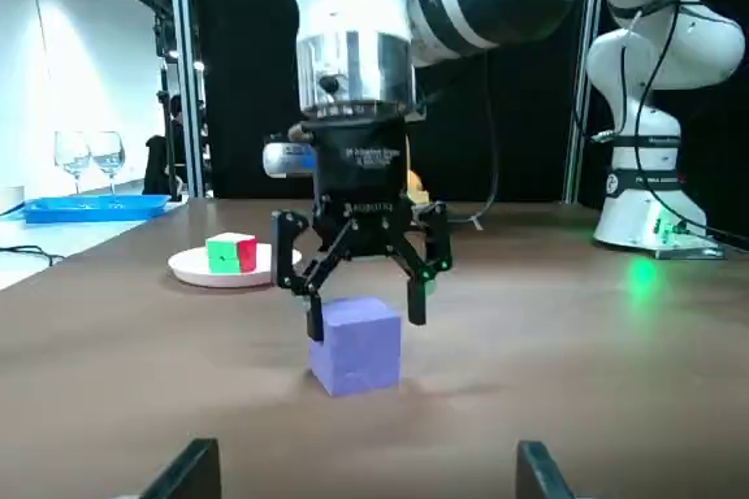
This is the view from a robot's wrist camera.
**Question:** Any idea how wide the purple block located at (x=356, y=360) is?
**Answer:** around 7.5 centimeters

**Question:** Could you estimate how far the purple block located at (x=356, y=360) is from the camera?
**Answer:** around 39.7 centimeters

